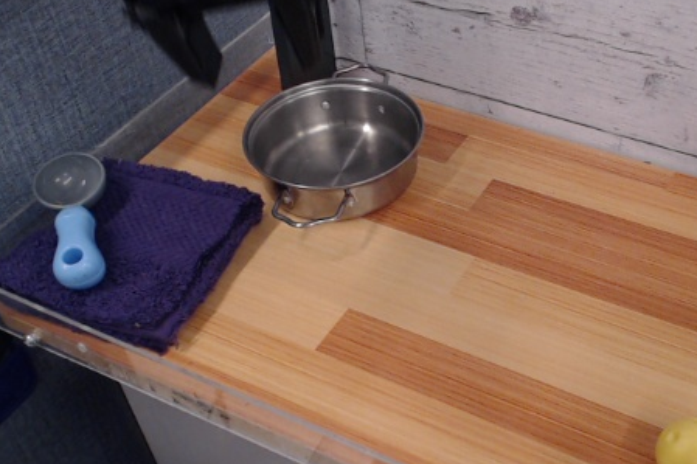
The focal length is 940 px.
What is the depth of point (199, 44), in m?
0.465
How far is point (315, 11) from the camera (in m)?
0.436
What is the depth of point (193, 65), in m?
0.459
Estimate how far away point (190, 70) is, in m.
0.461
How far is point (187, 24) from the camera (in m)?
0.454
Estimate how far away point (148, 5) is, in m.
0.434
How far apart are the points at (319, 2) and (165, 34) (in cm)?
7.4
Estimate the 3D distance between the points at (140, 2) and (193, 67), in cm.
3.9
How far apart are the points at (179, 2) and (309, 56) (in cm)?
6.4
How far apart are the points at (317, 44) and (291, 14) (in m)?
0.021
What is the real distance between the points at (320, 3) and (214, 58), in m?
0.066
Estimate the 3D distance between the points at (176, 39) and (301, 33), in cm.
5.9
